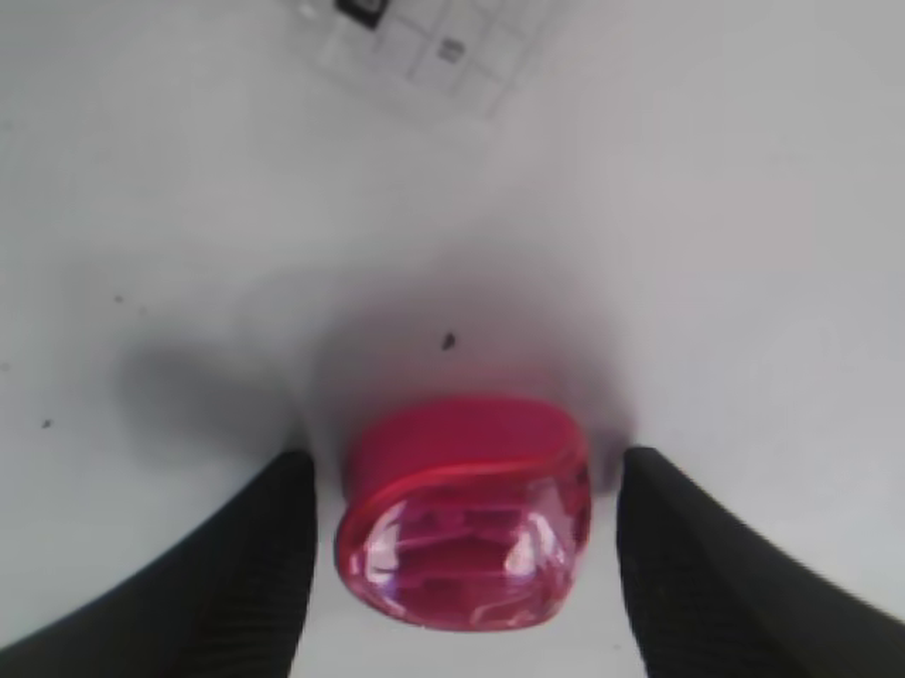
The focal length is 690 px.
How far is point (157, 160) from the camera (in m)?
0.092
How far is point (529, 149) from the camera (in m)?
0.093
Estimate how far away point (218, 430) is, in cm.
11.3
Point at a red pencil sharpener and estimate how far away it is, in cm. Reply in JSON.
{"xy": [463, 533], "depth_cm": 10.5}
